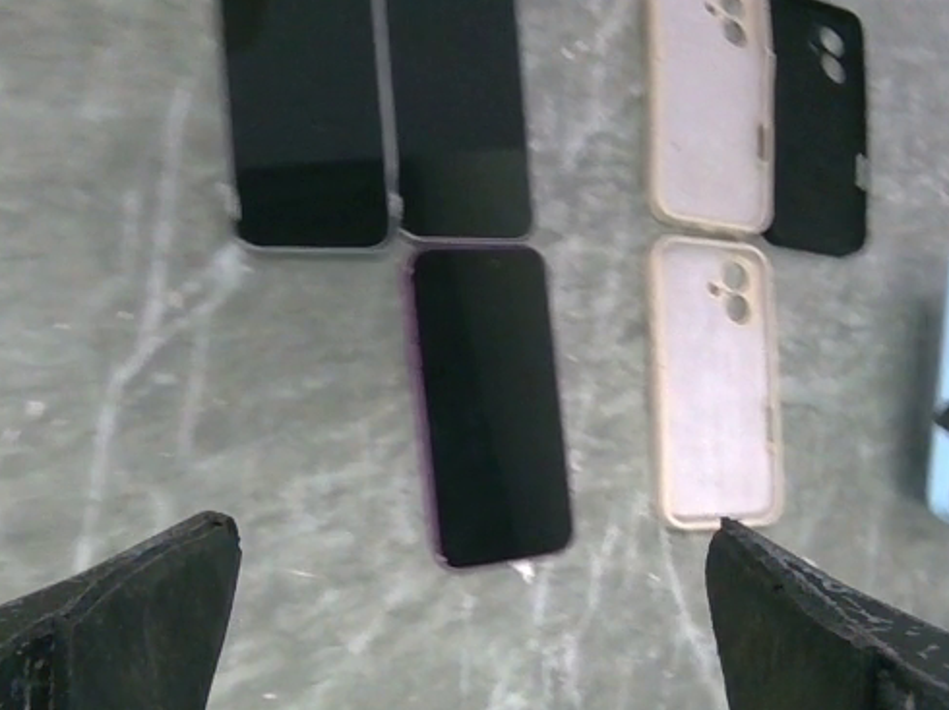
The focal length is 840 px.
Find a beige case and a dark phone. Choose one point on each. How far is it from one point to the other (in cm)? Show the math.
Beige case: at (719, 471), depth: about 44.2 cm
Dark phone: at (485, 358), depth: about 38.6 cm
Gap across the image: about 13.4 cm
Depth gap = 44.2 - 38.6 = 5.6 cm
Total distance = sqrt(gap across the image^2 + depth gap^2) = sqrt(13.4^2 + 5.6^2) = 14.5 cm
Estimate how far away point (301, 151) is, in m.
0.357
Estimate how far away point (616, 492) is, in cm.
42.0
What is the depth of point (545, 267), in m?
0.410
